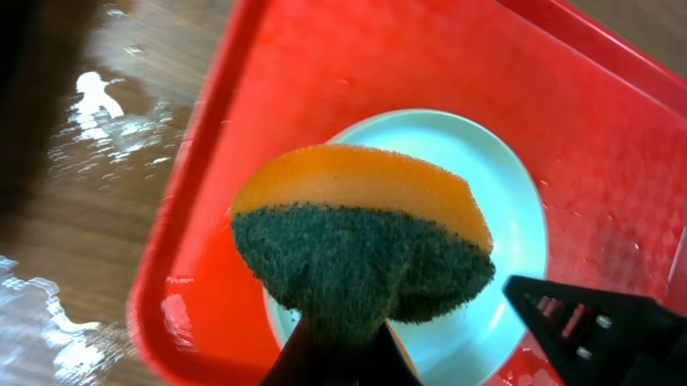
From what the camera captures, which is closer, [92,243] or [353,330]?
[353,330]

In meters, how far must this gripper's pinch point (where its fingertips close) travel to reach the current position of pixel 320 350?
0.03

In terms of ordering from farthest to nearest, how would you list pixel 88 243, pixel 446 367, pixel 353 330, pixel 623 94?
pixel 623 94 > pixel 446 367 > pixel 88 243 > pixel 353 330

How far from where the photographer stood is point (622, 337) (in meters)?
0.18

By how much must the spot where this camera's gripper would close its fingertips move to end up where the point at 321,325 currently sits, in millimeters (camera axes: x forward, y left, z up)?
(-26, 3, 8)

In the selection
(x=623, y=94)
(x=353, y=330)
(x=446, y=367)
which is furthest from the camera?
(x=623, y=94)

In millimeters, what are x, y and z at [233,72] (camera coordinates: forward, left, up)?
(191, 61, 67)

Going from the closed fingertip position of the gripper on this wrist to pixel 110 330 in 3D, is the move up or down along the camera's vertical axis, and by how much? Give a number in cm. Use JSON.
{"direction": "down", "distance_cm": 4.0}

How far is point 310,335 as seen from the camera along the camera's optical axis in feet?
0.23

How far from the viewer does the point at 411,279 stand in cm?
7.4

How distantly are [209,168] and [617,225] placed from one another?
310mm

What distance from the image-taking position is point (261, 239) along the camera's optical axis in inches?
2.84

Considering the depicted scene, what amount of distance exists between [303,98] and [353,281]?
15.7 cm

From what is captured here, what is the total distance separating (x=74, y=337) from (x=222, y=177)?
4.46 inches

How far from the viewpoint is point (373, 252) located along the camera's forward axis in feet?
0.22

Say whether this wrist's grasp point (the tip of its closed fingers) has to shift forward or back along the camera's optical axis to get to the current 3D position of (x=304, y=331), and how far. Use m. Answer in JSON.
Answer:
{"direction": "back", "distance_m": 0.023}

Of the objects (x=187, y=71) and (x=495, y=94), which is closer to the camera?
(x=187, y=71)

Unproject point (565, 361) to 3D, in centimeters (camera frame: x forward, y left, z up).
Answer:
(19.9, -12.8, -9.7)

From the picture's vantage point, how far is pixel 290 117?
203 mm

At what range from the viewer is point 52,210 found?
6.88 inches

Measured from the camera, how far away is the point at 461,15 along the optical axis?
0.751 ft

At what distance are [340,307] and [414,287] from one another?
1.8 cm

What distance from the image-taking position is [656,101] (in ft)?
0.92

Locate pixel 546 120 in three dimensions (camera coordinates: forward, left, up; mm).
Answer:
(253, -149, 54)

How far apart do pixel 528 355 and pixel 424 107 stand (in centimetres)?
20.3

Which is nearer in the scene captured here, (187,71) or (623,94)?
(187,71)
